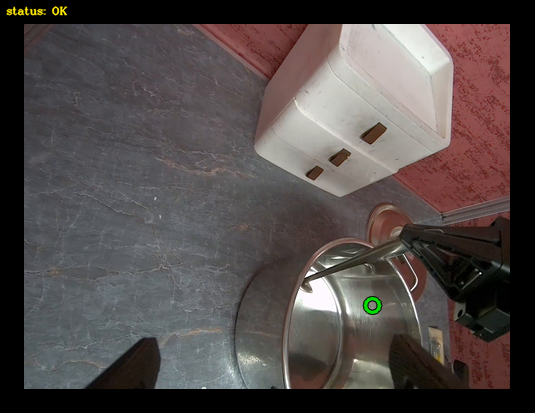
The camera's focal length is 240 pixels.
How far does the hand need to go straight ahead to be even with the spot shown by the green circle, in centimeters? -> About 26.9 centimetres.
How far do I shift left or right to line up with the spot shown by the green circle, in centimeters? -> Right by 18.6 centimetres.
